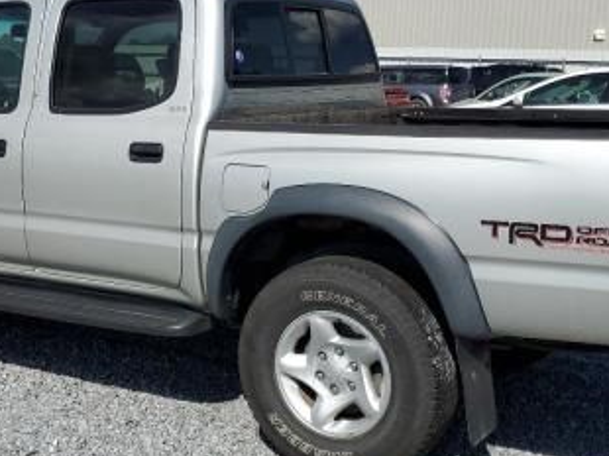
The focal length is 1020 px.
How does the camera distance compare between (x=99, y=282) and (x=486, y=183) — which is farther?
(x=99, y=282)

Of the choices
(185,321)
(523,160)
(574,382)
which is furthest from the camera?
(574,382)

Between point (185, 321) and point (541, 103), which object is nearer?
point (185, 321)

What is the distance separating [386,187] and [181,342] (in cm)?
241

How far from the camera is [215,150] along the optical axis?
4.13 meters

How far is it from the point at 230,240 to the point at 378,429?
3.06 feet

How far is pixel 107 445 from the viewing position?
4.31 metres

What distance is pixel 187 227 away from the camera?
4.21 meters

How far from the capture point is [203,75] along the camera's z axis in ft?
13.9

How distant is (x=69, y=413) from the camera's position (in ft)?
15.3

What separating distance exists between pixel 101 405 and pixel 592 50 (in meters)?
38.0

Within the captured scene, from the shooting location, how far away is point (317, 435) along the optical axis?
397cm

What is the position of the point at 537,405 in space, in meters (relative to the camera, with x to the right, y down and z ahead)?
(1.10, 0.85, 4.91)

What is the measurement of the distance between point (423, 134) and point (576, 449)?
1.63 m

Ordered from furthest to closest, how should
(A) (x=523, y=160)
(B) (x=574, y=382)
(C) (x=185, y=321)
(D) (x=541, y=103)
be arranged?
(D) (x=541, y=103), (B) (x=574, y=382), (C) (x=185, y=321), (A) (x=523, y=160)

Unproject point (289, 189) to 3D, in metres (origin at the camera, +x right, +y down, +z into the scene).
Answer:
(-0.06, -0.15, 3.93)

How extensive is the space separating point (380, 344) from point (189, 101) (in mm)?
1288

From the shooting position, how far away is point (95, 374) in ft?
17.1

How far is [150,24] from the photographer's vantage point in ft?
14.7

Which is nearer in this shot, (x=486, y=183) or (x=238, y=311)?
(x=486, y=183)

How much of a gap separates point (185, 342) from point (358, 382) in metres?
2.06

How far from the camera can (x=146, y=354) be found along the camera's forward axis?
553cm

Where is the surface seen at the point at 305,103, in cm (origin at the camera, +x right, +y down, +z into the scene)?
(0, -59, 489)
